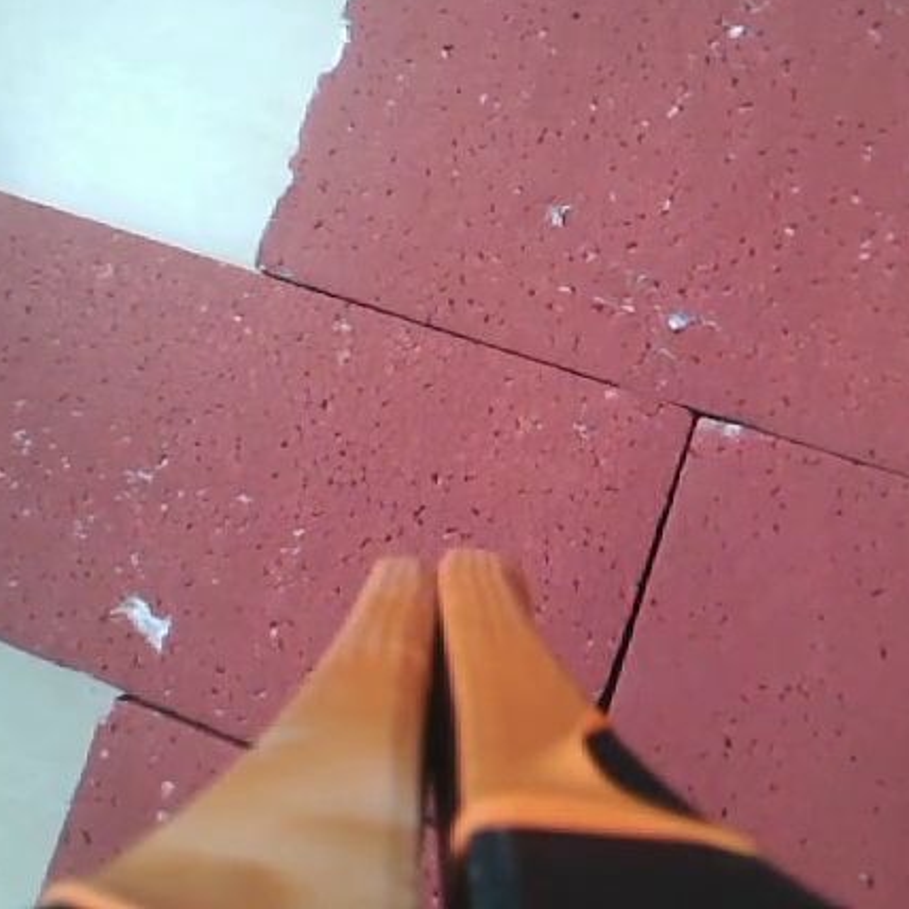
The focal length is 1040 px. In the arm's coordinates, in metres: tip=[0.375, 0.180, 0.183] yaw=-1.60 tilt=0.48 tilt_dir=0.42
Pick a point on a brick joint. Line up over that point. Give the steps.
Brick joint: at (657, 542)
Spot straight below the gripper: (563, 525)
Error right in the image ≈ 0.024 m
Error up in the image ≈ -0.003 m
Image right, in the arm's axes = (cos(yaw), sin(yaw)) = (cos(-1.60), sin(-1.60)) = (-0.029, -1.000)
Image up, in the arm's axes = (-sin(yaw), cos(yaw)) = (1.000, -0.029)
Move = error right × image right + error up × image up = 0.024 × (-0.029, -1.000) + (-0.003) × (1.000, -0.029) = (-0.004, -0.024) m
Goal = tip + move = (0.375, 0.180) + (-0.004, -0.024) = (0.371, 0.156) m
Distance to move = √((-0.004)² + (-0.024)²) = 0.024 m
Lined up already (within 0.02 m)? 0.024 ≥ 0.02, so no
